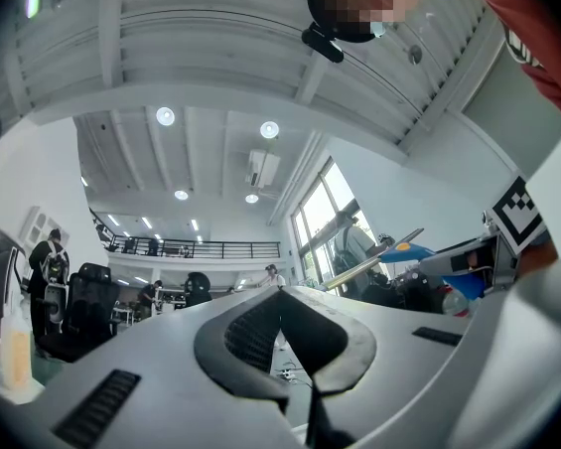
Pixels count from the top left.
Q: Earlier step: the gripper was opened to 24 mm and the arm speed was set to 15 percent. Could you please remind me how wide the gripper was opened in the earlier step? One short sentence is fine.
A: The gripper was opened to 24 mm.
Q: Estimate how far from the lens point (301,97) is. In m, please.
A: 1.18 m
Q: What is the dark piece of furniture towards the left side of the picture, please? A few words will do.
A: A black office chair
Q: what is distance of the spot at (402,252) to the camera
In m, please.
A: 0.21 m
Q: Guess how far point (294,211) is from the lens. In m, please.
A: 6.87 m
Q: How far does point (202,284) lie from the point of view of this shot (m)?
A: 1.04 m
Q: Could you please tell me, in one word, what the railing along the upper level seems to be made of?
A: Metal
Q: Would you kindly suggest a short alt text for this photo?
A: Wide-angle gripper view of a bright, high-ceilinged workspace
